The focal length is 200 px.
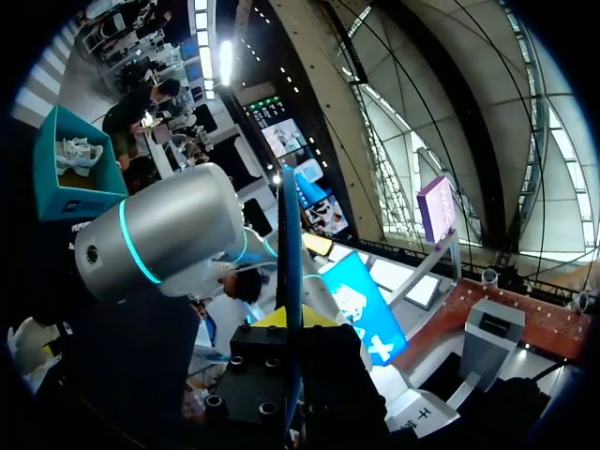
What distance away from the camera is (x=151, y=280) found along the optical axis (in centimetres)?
14.3

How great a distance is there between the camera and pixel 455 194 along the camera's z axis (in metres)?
3.337

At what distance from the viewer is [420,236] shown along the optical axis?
14.805 ft

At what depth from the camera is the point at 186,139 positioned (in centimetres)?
289.5

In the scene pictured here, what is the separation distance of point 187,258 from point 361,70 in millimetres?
6481

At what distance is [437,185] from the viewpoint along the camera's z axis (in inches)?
68.26

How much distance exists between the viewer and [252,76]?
527.0 cm

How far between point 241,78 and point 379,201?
20.948ft

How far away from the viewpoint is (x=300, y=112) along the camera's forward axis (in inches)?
232.28

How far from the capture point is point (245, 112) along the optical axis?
5723 mm

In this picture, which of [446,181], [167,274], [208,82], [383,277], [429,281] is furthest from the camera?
[208,82]

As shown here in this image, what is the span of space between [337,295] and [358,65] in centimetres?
605.7

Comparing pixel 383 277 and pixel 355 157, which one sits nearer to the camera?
pixel 383 277

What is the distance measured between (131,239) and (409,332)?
8.788 feet

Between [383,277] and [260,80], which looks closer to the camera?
[383,277]

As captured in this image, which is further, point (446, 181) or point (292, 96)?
point (292, 96)

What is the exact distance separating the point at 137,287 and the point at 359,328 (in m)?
1.521

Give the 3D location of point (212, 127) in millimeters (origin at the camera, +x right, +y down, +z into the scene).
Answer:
(-2904, -3481, 5629)

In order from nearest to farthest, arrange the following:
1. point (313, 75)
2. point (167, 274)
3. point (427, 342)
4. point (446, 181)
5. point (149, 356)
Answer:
point (167, 274)
point (149, 356)
point (427, 342)
point (446, 181)
point (313, 75)

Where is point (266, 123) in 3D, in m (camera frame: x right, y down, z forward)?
(-1.059, -3.598, 5.969)

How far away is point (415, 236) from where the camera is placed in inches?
184.96

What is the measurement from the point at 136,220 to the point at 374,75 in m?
6.320

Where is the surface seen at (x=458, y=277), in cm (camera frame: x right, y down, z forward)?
(232.5, 69.7, 210.9)
